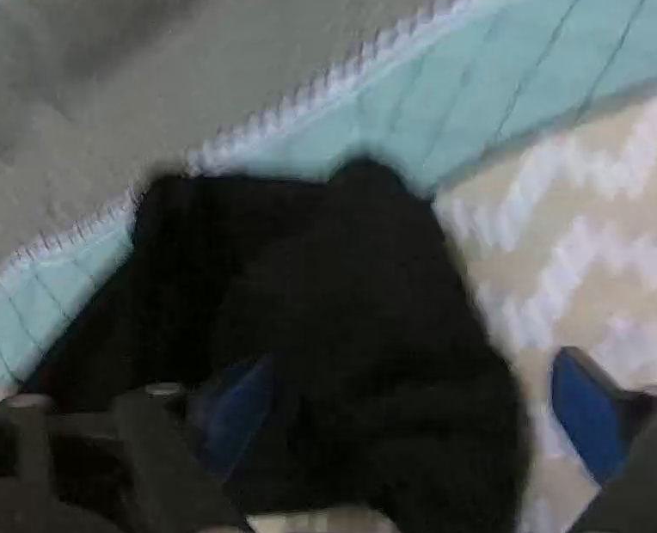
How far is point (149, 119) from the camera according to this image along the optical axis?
1.206ft

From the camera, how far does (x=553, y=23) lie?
0.726 ft

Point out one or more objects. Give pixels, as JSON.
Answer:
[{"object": "pants", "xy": [338, 276]}]

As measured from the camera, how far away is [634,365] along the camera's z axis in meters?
0.148

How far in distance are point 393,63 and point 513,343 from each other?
0.142m

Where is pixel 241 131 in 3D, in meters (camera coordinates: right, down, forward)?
(-0.043, -0.064, 0.309)

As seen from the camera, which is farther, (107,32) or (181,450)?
(107,32)

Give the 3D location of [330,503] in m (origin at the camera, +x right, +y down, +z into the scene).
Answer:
(-0.001, 0.062, 0.165)

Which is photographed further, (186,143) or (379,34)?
(186,143)

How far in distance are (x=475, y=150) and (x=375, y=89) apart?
65 mm

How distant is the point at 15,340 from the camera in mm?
344

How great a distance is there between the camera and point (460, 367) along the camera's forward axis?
159mm

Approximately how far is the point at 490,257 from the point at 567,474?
0.076 metres

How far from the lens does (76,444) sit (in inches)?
3.35

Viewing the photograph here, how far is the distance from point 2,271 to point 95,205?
0.097 meters

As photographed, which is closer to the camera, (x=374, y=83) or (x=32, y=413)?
(x=32, y=413)

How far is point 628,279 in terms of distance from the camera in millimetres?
161

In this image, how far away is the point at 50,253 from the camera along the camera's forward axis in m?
0.367
